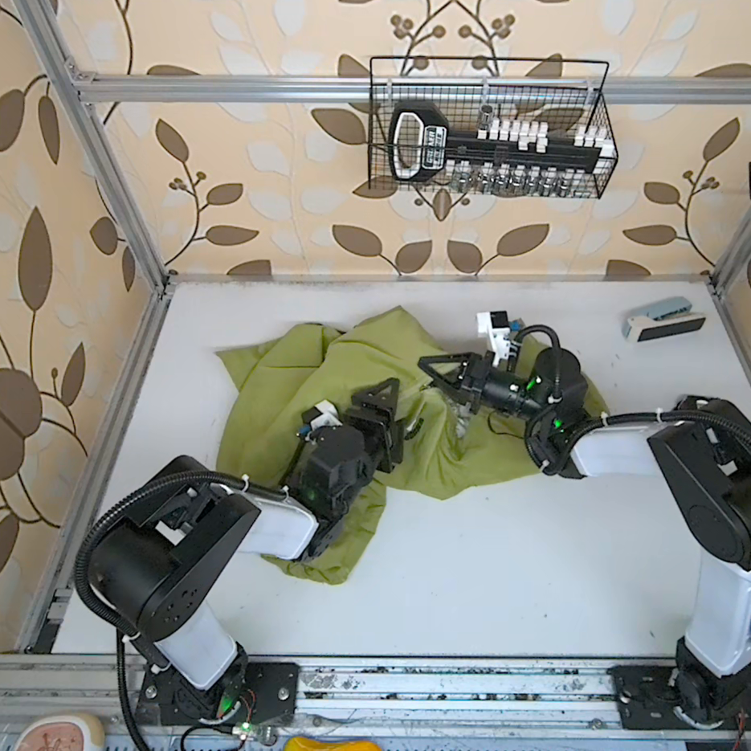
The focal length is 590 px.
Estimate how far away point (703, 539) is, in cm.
54.5
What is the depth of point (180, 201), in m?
1.119
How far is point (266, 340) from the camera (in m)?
1.082
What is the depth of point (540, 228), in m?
1.175
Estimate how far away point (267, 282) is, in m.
1.233
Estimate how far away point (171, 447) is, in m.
0.992
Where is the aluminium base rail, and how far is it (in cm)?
(109, 692), 76.8 cm
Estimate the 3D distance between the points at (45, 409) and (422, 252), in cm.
72.2
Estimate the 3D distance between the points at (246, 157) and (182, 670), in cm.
79.4
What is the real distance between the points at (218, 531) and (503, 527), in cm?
53.8
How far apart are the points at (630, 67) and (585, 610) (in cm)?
81.9
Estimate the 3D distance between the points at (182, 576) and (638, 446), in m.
0.446
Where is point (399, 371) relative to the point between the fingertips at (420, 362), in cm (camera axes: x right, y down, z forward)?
-3.0, 1.4, 1.6
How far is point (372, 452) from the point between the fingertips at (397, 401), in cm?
12.5
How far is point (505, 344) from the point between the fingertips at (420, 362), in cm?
12.7
